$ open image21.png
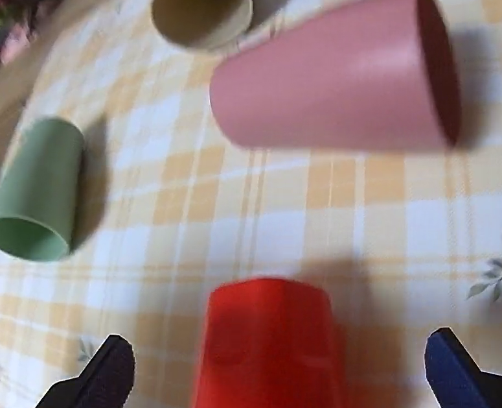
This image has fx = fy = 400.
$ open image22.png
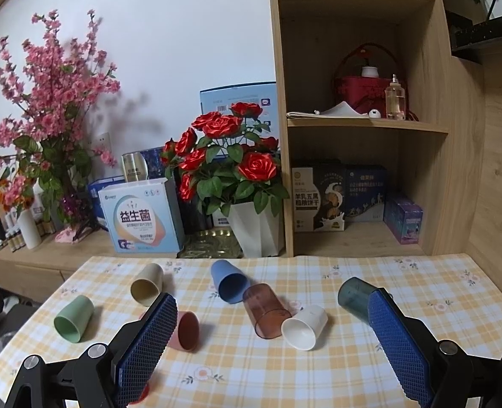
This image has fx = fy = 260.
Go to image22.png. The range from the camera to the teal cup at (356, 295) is 17 inches.
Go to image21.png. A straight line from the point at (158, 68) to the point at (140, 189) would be 5 inches long.
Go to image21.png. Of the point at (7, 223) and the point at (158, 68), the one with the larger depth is the point at (158, 68).
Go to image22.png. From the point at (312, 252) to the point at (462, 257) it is 18 inches.
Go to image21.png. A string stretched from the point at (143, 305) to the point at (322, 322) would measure 5 inches.
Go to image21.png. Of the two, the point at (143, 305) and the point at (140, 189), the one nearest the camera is the point at (143, 305).
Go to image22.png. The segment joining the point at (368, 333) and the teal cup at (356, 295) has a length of 3 inches.
